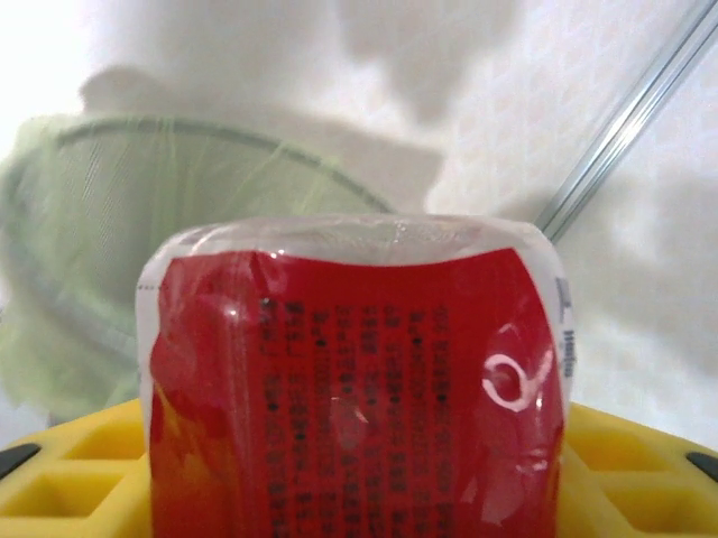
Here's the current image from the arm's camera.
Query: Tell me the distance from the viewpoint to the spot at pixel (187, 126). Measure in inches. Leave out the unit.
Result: 13.7
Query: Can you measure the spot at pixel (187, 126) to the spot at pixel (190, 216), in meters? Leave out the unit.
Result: 0.081
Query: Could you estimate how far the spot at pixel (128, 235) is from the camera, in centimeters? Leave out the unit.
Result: 35.5
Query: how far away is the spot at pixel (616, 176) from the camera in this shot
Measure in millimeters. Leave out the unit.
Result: 619
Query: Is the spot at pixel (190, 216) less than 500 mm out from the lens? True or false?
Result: True
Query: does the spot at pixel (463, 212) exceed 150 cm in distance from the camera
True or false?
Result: False
